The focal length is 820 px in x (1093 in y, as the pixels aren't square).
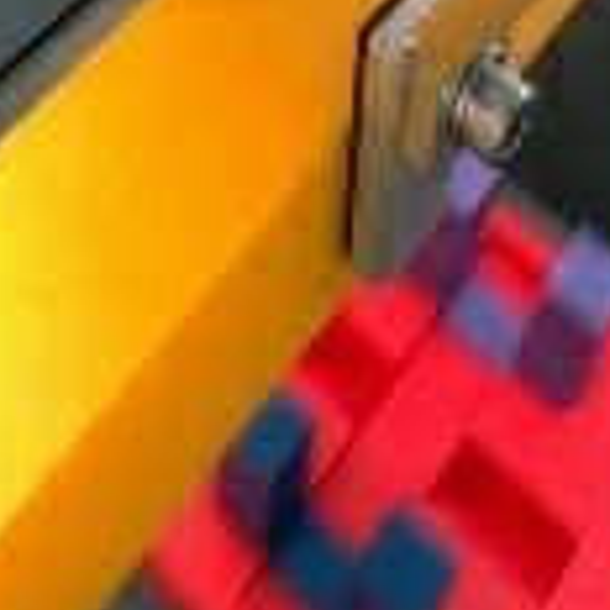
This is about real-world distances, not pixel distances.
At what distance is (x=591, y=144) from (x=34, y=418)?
0.430m

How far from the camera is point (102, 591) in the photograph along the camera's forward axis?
14.3 centimetres

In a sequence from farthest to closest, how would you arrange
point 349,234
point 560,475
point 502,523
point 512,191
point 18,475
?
point 512,191 > point 502,523 > point 560,475 > point 349,234 > point 18,475

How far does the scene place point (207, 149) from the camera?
135 mm

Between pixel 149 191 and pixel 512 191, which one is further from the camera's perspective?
pixel 512 191

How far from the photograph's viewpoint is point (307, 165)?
13.5 cm

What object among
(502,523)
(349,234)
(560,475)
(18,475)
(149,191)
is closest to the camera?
(18,475)

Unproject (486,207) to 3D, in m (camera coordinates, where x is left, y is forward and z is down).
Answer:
(-0.086, 0.400, -0.035)

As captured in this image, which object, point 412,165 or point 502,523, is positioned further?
point 502,523

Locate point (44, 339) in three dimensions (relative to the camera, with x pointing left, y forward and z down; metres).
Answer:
(0.039, 0.120, 0.004)

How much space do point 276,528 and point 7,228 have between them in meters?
0.250

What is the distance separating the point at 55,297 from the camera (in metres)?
0.123

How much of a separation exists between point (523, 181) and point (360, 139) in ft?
1.352

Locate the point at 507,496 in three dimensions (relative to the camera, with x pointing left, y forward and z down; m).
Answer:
(-0.097, 0.400, 0.069)

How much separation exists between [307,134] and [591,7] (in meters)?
0.366

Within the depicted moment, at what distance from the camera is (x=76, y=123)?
5.37 inches

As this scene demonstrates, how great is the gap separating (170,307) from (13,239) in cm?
2.7

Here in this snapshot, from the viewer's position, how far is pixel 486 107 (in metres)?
0.120

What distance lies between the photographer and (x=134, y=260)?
12.6 centimetres

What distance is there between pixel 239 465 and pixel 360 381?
12.0 cm

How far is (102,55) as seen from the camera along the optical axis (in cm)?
14.3

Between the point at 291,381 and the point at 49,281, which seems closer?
the point at 49,281

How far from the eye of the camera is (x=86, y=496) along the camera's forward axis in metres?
0.123
